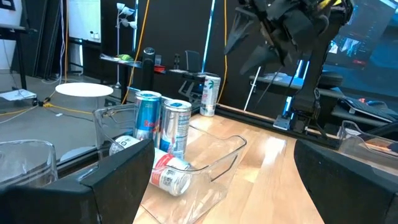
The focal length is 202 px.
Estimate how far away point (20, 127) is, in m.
2.119
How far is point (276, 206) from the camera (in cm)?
36.6
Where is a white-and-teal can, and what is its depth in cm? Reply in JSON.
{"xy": [210, 93], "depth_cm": 74.3}
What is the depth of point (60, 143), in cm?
193.2
